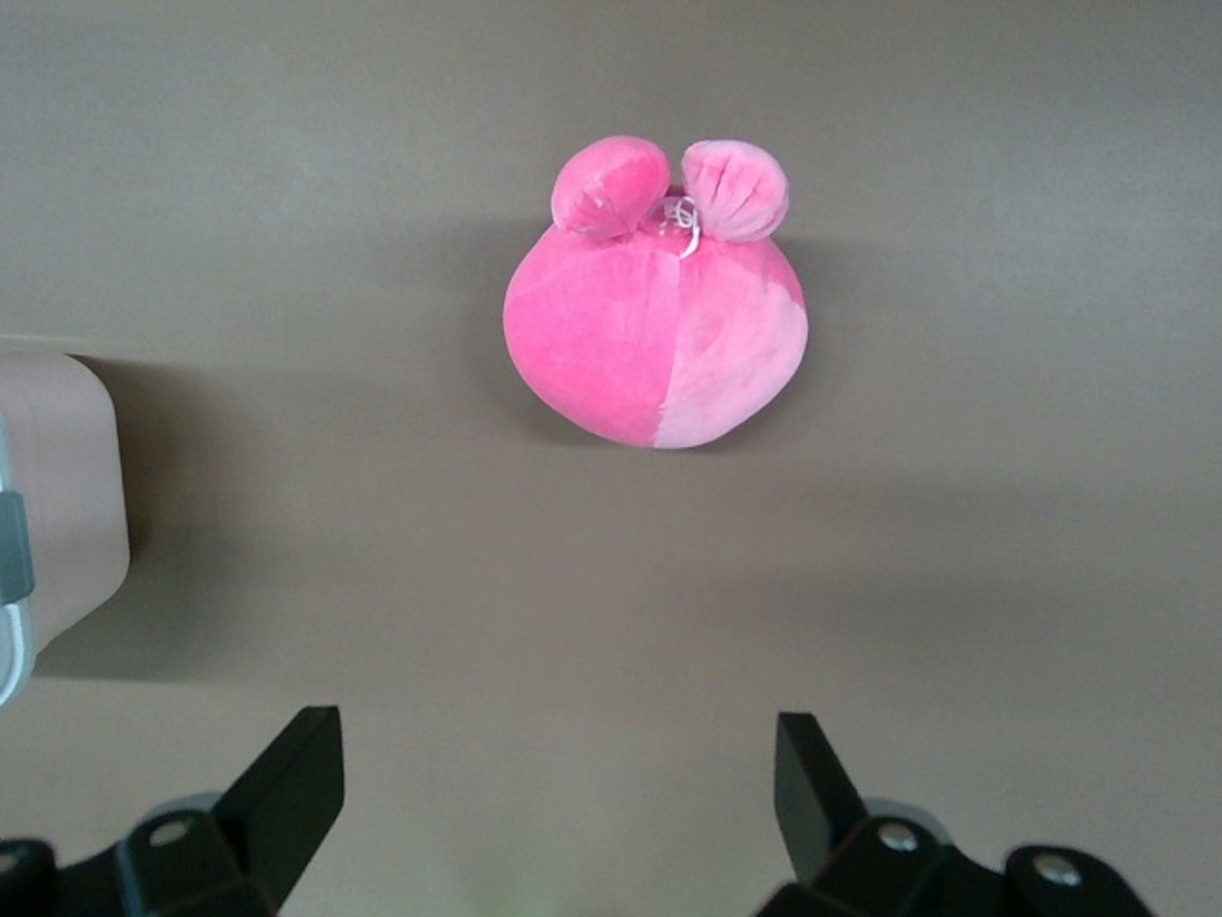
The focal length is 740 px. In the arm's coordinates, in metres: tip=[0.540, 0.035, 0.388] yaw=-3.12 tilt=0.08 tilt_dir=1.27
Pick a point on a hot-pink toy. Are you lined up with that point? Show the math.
Hot-pink toy: pixel (655, 310)
Spot straight below the gripper: (608, 443)
Offset right in the picture ≈ 0.030 m
Offset up in the picture ≈ 0.094 m
Picture right, in the arm's axes = (cos(yaw), sin(yaw)) = (cos(-3.12), sin(-3.12)) = (-1.000, -0.022)
Picture up, in the arm's axes = (-sin(yaw), cos(yaw)) = (0.022, -1.000)
Move = offset right · picture right + offset up · picture up = 0.030 · (-1.000, -0.022) + 0.094 · (0.022, -1.000) = (-0.028, -0.095) m
New position = tip + move = (0.540, 0.035) + (-0.028, -0.095) = (0.512, -0.060) m
Distance to move = √((-0.028)² + (-0.095)²) = 0.099 m
Lined up (within 0.02 m)? 0.099 ≥ 0.02, so no
